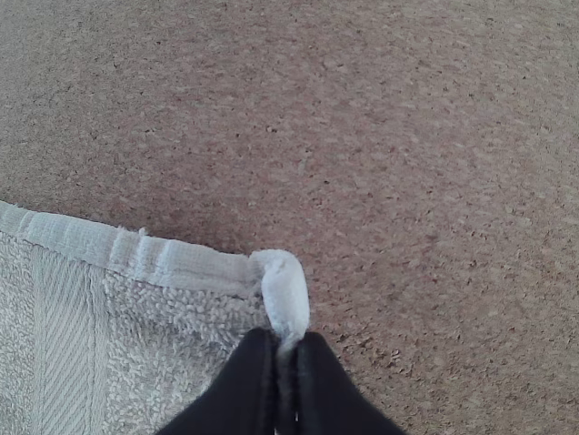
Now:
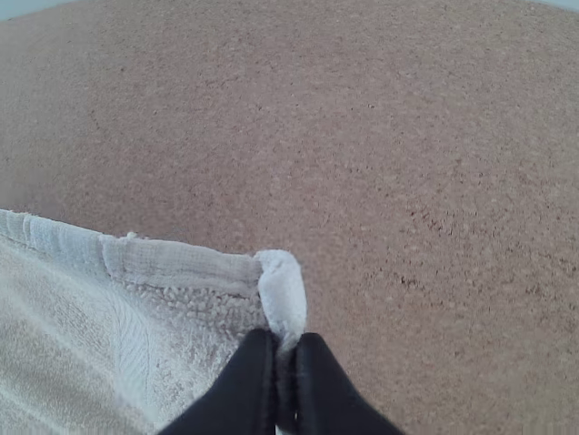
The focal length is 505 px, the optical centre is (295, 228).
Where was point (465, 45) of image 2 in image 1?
[450, 15]
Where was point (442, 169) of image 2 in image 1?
[399, 257]
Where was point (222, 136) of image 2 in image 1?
[45, 189]
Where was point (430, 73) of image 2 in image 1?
[383, 66]
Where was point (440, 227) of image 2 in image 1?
[391, 364]
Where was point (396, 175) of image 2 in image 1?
[313, 267]
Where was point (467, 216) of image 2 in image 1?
[442, 343]
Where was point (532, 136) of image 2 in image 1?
[568, 190]
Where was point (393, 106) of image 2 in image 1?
[310, 131]
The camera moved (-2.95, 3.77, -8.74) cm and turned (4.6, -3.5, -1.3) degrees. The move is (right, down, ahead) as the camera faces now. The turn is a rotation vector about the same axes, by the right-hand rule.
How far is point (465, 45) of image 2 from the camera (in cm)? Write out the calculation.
In image 1: (450, 15)
Lens distortion: too large to triangulate
Depth ≈ 19.1 cm
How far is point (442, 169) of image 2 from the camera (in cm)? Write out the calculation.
In image 1: (399, 257)
Lens distortion: too large to triangulate
Depth ≈ 18.8 cm
